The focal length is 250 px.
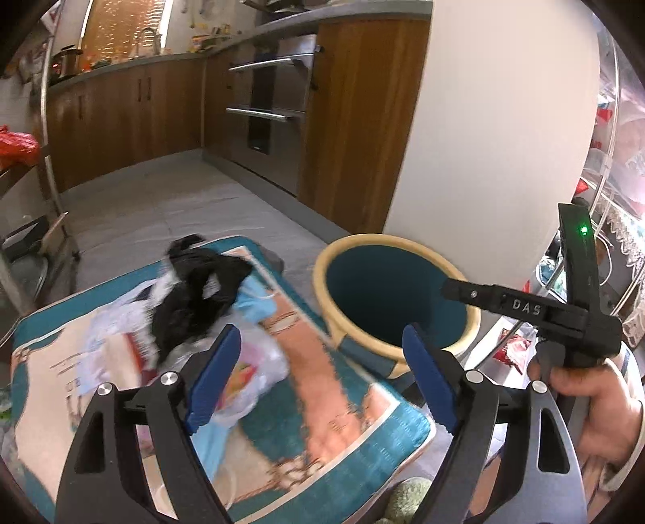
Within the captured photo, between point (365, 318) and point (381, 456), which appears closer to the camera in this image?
point (381, 456)

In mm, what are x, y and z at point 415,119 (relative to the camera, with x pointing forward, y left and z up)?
(363, -172, 260)

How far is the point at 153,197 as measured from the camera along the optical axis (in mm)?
1009

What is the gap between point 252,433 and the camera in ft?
0.610

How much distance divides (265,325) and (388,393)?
16.3cm

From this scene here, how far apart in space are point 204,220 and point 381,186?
0.678 metres

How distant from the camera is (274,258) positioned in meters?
0.514

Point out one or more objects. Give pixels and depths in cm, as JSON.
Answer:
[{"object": "bin", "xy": [322, 258], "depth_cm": 36.0}, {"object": "oven", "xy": [274, 112], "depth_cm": 78.6}, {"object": "black plastic bag", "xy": [197, 290], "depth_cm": 18.9}]

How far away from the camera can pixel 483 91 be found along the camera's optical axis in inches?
9.88

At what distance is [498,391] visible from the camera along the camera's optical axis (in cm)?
6.0

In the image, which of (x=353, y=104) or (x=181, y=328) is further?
(x=353, y=104)

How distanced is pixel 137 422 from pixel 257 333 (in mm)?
150

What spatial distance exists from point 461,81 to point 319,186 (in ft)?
1.800

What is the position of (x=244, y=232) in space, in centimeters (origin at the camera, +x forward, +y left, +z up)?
(85.9, 27.0, 11.5)

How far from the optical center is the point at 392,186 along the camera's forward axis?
0.571 meters

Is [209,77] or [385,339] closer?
[385,339]

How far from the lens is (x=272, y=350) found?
0.660 feet

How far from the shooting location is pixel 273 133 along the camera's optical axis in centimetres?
83.4
